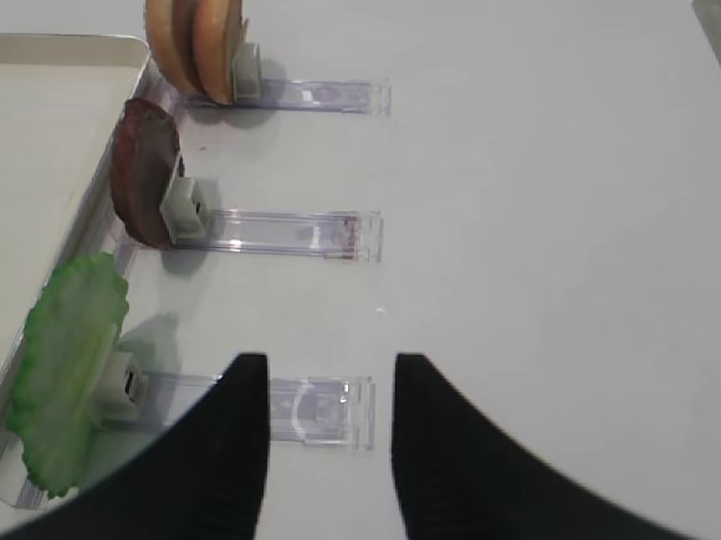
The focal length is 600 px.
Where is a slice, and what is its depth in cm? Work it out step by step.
Position in the image: (147, 138)
Opposite edges: (137, 240), (150, 102)
Apparent size = √((150 − 137)² + (240 − 102)²) = 139 px
Physical size ≈ 7.4 cm
Depth = focal length × physical size / apparent size = 600 × 7.4 / 139 = 31.9 cm
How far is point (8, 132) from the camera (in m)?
0.43
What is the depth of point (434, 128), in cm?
44.3
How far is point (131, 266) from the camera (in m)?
0.36
